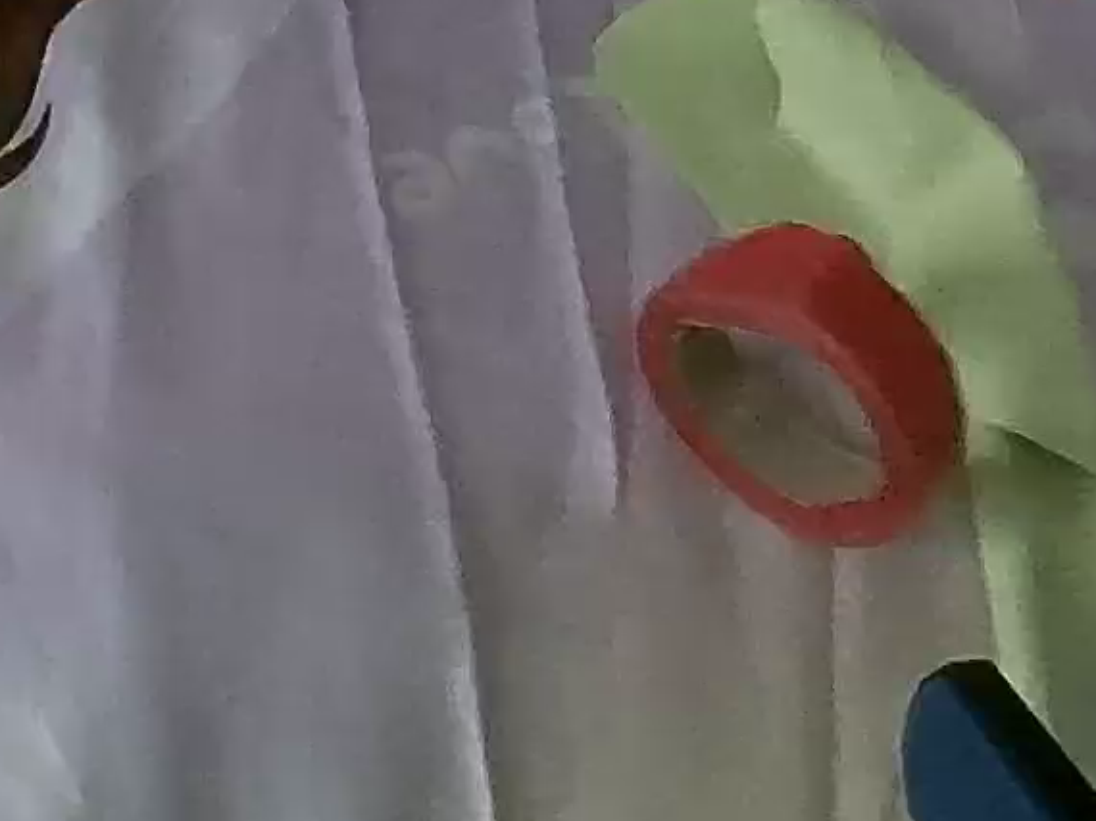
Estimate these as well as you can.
In this image, is the red tape roll narrower than 3 centimetres? Write 1 for yes and 0 for no.
Answer:
0
